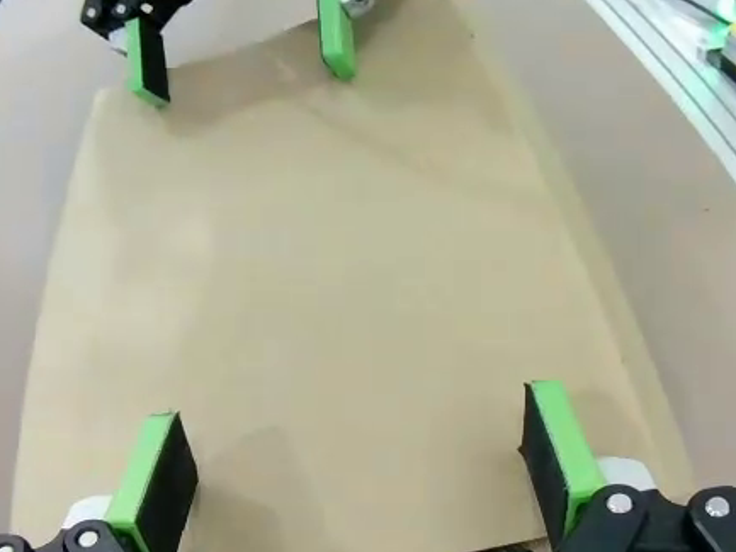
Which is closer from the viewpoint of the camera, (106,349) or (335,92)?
(106,349)

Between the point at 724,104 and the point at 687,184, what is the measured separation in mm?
308

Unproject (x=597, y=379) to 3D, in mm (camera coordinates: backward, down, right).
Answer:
(-149, 27, 59)

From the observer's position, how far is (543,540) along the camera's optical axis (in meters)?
0.131

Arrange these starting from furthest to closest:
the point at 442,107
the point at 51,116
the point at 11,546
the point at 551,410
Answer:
the point at 51,116 > the point at 442,107 > the point at 551,410 > the point at 11,546

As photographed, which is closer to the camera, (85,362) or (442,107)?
(85,362)

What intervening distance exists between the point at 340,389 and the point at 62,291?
0.115 metres

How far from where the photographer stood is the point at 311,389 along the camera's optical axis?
0.543 feet

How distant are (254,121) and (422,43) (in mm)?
80

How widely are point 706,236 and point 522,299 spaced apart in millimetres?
178

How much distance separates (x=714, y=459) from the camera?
0.719 feet

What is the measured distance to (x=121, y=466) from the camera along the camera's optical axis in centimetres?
15.8

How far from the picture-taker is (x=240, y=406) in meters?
0.168

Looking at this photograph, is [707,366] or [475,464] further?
[707,366]

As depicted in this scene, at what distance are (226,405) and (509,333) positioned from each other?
0.081m

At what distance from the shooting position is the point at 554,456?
11.5 centimetres

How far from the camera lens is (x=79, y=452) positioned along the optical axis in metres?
0.163

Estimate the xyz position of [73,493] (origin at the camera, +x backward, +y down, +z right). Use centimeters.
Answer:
(-15.1, 6.2, -8.1)

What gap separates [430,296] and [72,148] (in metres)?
0.333

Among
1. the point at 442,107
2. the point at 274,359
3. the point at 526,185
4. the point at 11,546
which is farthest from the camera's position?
the point at 442,107

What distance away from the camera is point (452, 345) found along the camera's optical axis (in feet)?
0.531

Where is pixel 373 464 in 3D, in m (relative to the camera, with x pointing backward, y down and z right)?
(-0.147, 0.046, 0.001)

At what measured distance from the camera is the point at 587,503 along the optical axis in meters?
0.100
